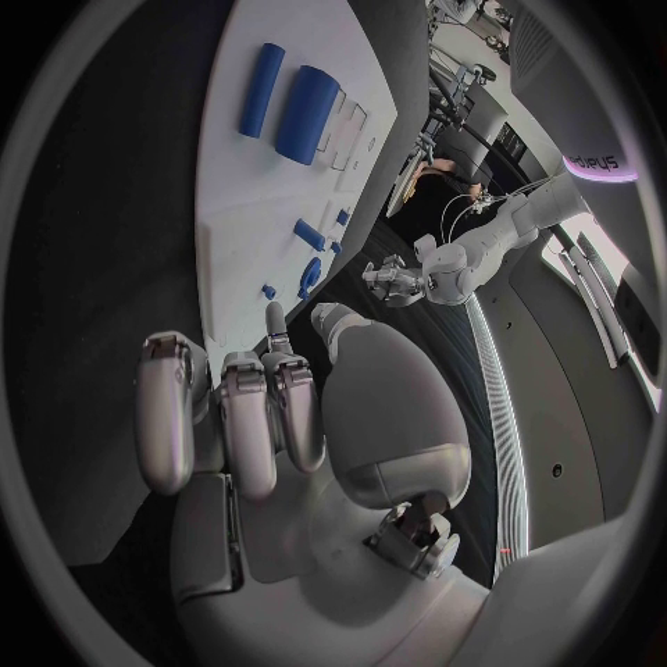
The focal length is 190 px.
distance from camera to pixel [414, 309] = 1503 mm
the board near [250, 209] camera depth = 135 mm
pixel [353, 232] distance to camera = 550 mm
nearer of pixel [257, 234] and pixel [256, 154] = Pixel [256, 154]
